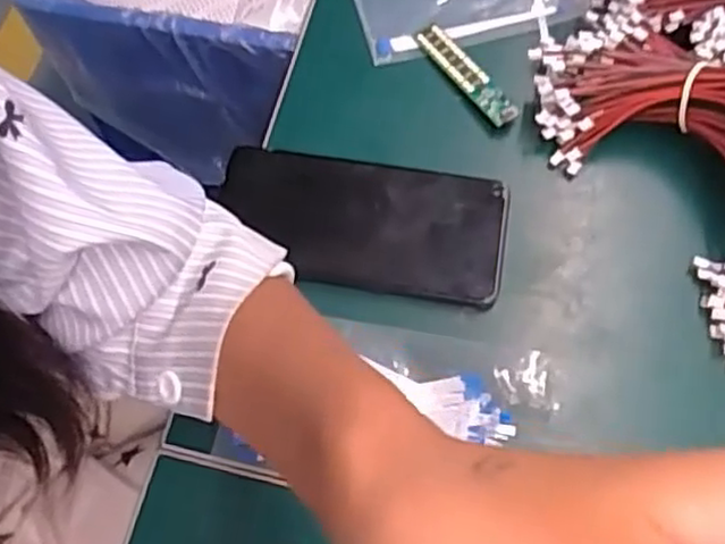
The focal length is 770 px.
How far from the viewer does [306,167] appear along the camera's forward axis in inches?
16.66

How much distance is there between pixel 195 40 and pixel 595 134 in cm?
38.1

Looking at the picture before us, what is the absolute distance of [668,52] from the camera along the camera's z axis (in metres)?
0.408

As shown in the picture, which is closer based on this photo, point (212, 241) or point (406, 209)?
point (212, 241)

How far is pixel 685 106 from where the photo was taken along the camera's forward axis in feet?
1.306

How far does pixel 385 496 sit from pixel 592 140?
314mm

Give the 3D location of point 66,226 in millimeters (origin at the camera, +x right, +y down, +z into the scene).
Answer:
(-99, -15, 258)

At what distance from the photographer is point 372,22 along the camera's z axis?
46.9 cm

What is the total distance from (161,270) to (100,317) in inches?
1.20

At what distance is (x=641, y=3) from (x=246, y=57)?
0.351 meters

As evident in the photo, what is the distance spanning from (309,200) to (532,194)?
0.124 meters

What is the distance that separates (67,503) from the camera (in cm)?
46.4

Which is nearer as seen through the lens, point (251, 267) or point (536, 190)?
point (251, 267)

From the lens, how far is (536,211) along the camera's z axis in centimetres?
42.1

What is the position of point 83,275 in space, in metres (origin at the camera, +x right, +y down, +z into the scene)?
(-0.104, 0.001, 0.289)

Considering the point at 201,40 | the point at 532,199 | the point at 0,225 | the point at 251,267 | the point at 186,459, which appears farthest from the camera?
the point at 201,40

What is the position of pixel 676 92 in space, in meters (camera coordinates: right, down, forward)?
(0.164, -0.094, 0.399)

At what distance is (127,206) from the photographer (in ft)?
0.910

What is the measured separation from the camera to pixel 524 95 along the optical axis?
0.449 metres

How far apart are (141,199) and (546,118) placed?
23.1 centimetres

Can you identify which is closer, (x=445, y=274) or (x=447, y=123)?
(x=445, y=274)

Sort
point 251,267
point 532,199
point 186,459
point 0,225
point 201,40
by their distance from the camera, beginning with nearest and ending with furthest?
point 0,225
point 251,267
point 186,459
point 532,199
point 201,40

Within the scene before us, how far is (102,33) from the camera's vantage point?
0.666m
